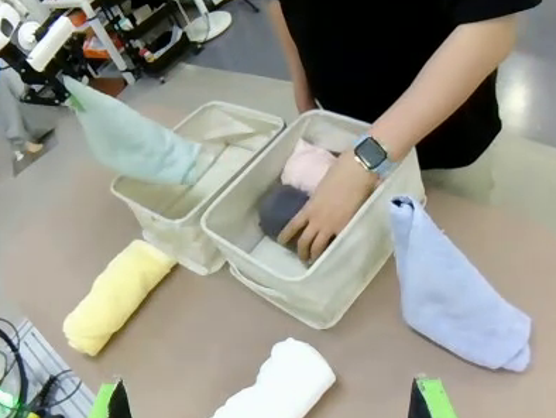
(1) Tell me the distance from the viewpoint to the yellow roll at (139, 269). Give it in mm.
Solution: Approx. 848 mm.
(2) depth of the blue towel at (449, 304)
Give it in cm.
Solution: Approx. 59.7 cm.
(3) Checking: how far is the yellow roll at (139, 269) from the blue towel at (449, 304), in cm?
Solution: Approx. 50.9 cm.
